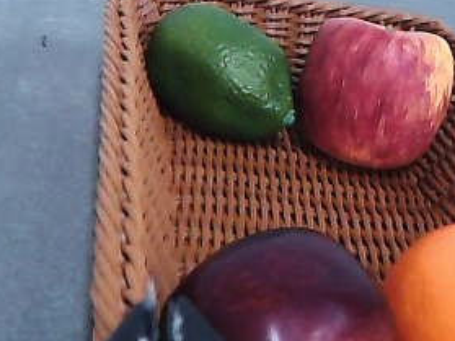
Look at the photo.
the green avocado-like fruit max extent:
3 inches.
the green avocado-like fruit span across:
2 inches.
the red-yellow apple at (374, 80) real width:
3 inches.
